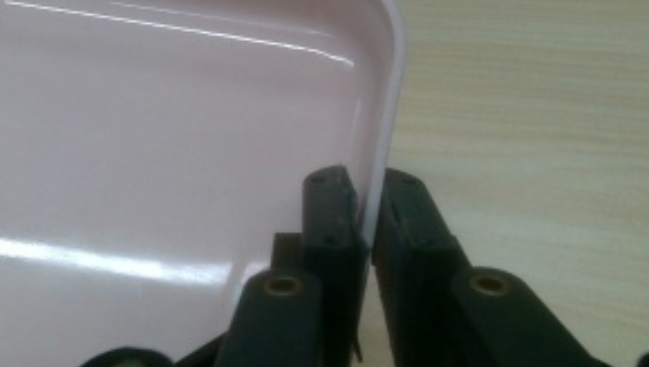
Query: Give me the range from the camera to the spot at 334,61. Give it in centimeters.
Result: About 16.7 cm from the camera.
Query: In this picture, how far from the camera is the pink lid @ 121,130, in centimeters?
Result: That's 17.6 cm.
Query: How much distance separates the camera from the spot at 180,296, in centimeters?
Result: The spot at 180,296 sits about 16.3 cm away.
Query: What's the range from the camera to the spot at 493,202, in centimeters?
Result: Roughly 21.0 cm.
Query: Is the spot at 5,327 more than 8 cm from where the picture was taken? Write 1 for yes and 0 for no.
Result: 1
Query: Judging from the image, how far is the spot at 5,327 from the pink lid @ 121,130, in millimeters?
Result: They're about 80 mm apart.
